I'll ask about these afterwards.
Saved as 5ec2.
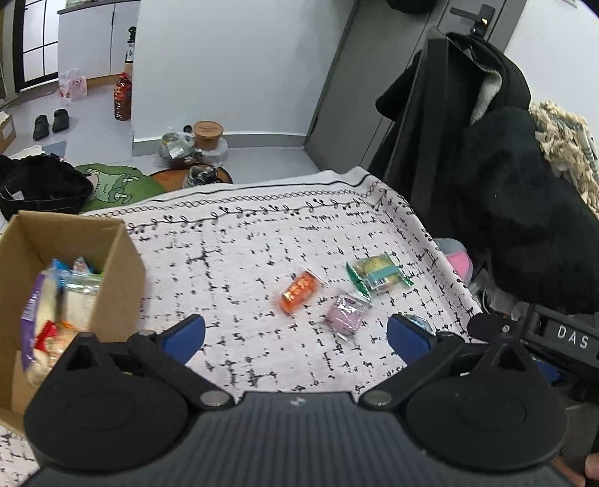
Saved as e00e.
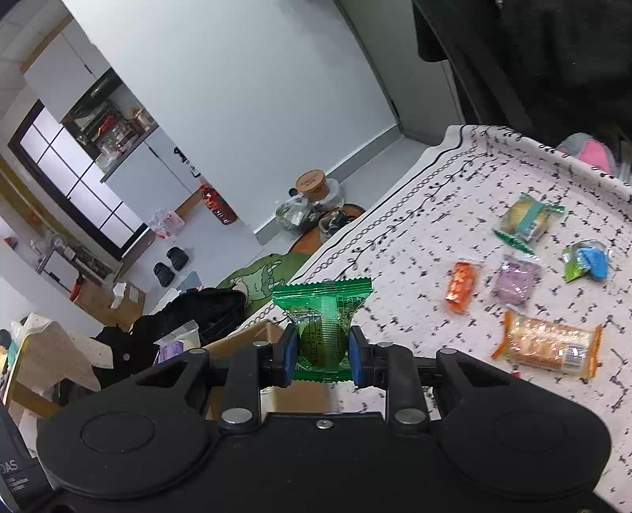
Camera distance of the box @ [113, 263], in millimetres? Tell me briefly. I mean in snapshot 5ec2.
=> Depth: 186mm.
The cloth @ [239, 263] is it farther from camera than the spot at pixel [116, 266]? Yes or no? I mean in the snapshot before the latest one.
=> Yes
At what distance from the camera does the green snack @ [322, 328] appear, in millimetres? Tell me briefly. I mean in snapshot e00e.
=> Roughly 131mm.
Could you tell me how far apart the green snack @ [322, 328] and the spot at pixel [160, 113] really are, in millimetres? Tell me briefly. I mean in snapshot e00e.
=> Approximately 1181mm.
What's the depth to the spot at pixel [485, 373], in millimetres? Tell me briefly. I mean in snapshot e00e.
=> Around 72mm.
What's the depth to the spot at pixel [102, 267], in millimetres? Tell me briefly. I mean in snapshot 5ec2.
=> The camera is 243mm from the spot at pixel [102, 267].
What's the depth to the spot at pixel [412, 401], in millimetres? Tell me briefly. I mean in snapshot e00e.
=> About 63mm from the camera.
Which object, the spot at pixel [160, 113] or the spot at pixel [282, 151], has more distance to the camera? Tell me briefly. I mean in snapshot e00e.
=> The spot at pixel [282, 151] sits farther back.
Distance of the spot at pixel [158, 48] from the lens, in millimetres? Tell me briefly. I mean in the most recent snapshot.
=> Estimated at 767mm.
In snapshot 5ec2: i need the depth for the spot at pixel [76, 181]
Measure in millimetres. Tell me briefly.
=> It's roughly 759mm from the lens.
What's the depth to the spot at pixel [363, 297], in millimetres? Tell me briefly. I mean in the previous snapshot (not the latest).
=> About 318mm from the camera.
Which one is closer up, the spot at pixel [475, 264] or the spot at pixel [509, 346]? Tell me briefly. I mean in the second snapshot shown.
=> It looks like the spot at pixel [509, 346] is nearer.
